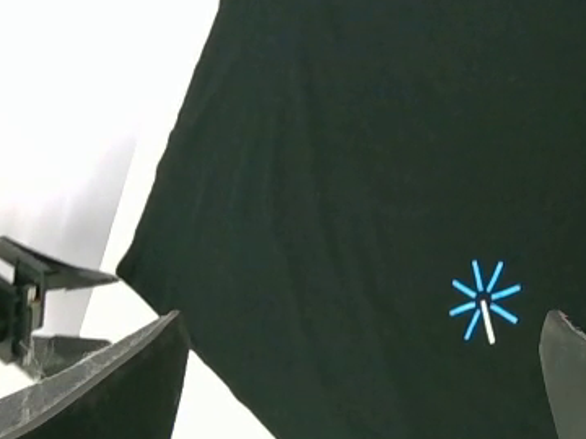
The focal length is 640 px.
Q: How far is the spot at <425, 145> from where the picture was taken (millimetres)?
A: 454 mm
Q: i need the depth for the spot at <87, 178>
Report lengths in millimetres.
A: 828 mm
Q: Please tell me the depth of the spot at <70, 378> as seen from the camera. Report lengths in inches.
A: 4.3 in
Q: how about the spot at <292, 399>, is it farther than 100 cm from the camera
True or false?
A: False
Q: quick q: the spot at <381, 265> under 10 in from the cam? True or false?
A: False
